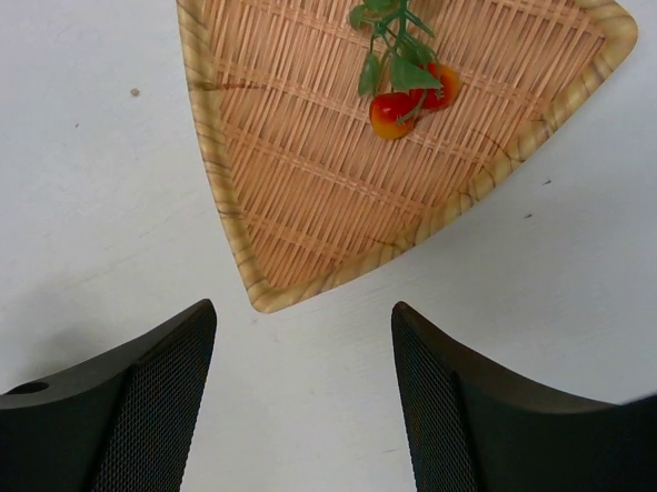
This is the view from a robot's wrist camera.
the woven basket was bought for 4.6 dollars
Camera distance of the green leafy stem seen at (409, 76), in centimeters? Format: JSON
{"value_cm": 21.8}

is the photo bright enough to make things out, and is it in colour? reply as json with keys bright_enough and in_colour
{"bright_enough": true, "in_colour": true}

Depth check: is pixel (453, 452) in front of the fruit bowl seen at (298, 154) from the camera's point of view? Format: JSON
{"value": true}

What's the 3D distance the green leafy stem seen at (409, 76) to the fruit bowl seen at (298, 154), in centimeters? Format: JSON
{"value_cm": 8.1}

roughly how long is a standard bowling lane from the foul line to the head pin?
it's about 18 metres, or 60 feet.

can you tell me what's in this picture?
two dark gripper fingers point toward a woven basket on a pale surface, with a couple of red and yellow fruits on a green leafy stem lying in it.

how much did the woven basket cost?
4.6 dollars

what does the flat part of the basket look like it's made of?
it looks like thin woven strips of bamboo or something similar.

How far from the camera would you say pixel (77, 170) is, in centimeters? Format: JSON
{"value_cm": 32.0}

